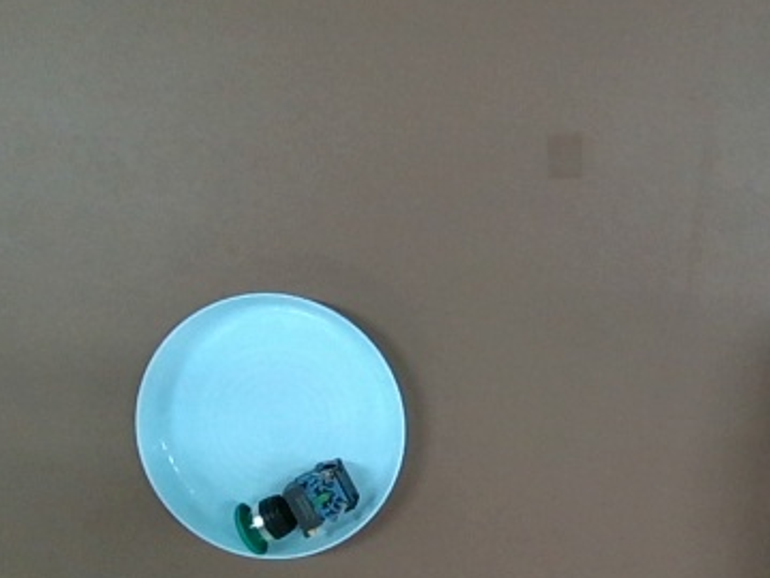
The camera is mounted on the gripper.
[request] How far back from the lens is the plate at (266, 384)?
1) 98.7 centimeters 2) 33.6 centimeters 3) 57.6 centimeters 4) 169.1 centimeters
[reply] 3
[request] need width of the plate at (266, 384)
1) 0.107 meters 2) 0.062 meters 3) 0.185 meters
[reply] 3
